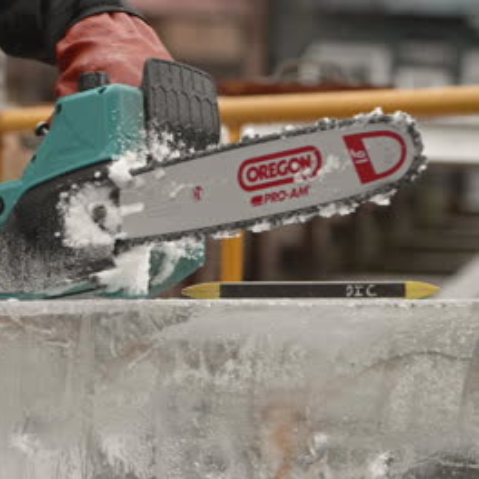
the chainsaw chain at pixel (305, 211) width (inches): 4.1
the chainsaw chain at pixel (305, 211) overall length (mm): 366
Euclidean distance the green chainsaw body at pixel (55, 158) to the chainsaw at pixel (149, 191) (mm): 137
